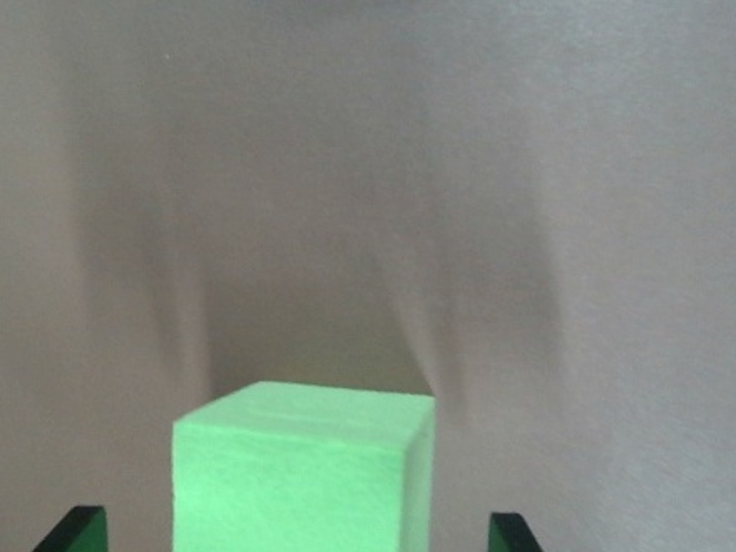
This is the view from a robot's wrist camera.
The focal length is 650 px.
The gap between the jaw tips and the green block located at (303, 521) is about 1.1 cm.
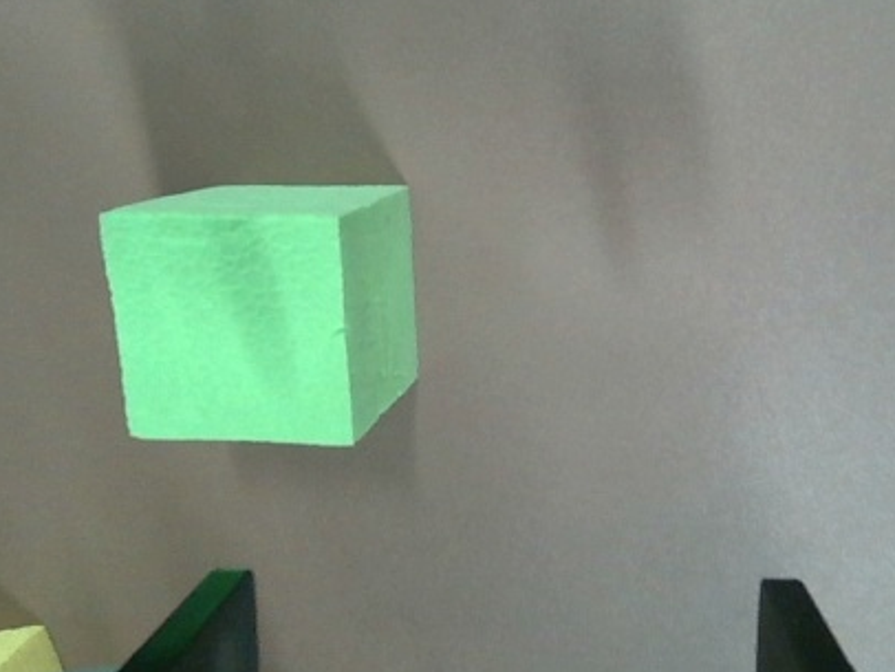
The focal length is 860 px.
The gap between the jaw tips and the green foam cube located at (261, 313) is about 9.5 cm.
